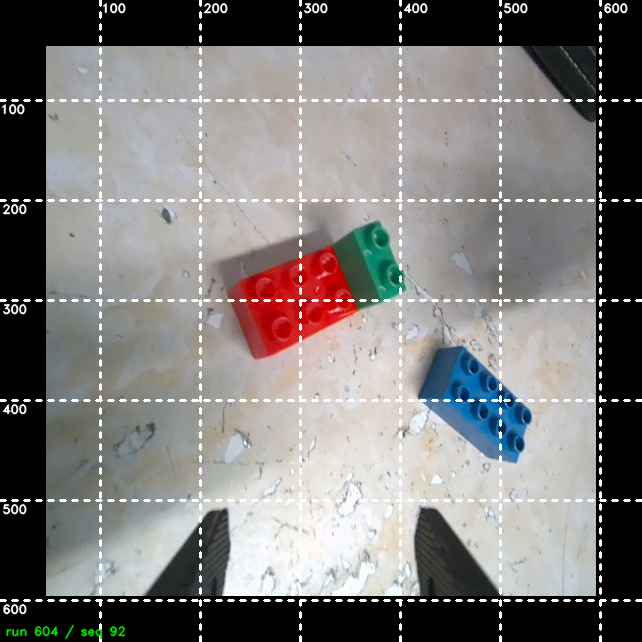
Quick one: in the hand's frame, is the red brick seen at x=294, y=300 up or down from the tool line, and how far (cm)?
1.9 cm up.
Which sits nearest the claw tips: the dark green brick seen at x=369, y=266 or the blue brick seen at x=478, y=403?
The dark green brick.
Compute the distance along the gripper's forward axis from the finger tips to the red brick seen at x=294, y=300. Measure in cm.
~8.6 cm.
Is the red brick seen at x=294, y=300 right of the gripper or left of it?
Left.
